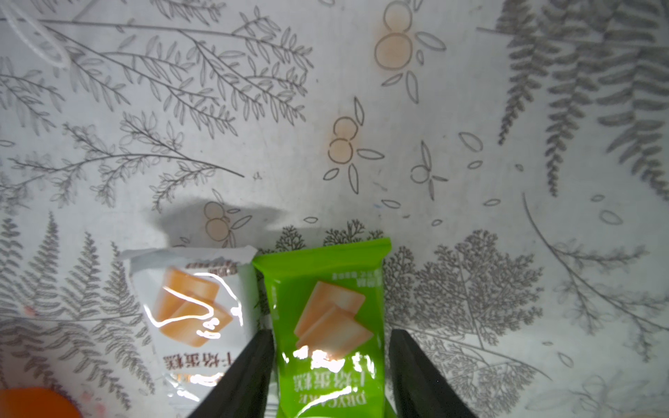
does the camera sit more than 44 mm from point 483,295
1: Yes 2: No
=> 1
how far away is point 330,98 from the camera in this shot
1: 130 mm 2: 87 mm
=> 2
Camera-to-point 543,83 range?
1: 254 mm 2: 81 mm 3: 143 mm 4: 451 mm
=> 2
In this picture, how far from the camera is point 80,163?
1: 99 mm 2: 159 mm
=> 1
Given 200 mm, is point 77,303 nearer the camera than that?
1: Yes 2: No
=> 1
